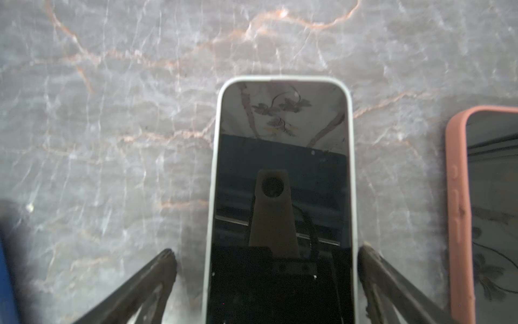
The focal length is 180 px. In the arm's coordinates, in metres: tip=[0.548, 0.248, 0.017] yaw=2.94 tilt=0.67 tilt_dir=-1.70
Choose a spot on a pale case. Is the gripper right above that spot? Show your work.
Pale case: at (280, 168)
Where the gripper would land: (263, 259)
Gap right in the image ≈ 0.009 m
Gap up in the image ≈ 0.044 m
Image right, in the arm's axes = (cos(yaw), sin(yaw)) = (cos(2.94), sin(2.94)) = (-0.980, 0.200)
Image up, in the arm's axes = (-sin(yaw), cos(yaw)) = (-0.200, -0.980)
Move = gap right · image right + gap up · image up = 0.009 · (-0.980, 0.200) + 0.044 · (-0.200, -0.980) = (-0.018, -0.041) m
New position = tip + move = (0.548, 0.248) + (-0.018, -0.041) = (0.530, 0.207) m
Distance to move = √((-0.018)² + (-0.041)²) = 0.045 m
Lined up (within 0.02 m)? 0.045 ≥ 0.02, so no
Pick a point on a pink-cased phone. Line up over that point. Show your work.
Pink-cased phone: at (459, 210)
Where the gripper would land: (263, 259)
Gap right in the image ≈ 0.101 m
Gap up in the image ≈ 0.023 m
Image right, in the arm's axes = (cos(yaw), sin(yaw)) = (cos(2.94), sin(2.94)) = (-0.980, 0.200)
Image up, in the arm's axes = (-sin(yaw), cos(yaw)) = (-0.200, -0.980)
Move = gap right · image right + gap up · image up = 0.101 · (-0.980, 0.200) + 0.023 · (-0.200, -0.980) = (-0.104, -0.002) m
New position = tip + move = (0.548, 0.248) + (-0.104, -0.002) = (0.444, 0.246) m
Distance to move = √((-0.104)² + (-0.002)²) = 0.104 m
Lined up already (within 0.02 m)? 0.104 ≥ 0.02, so no
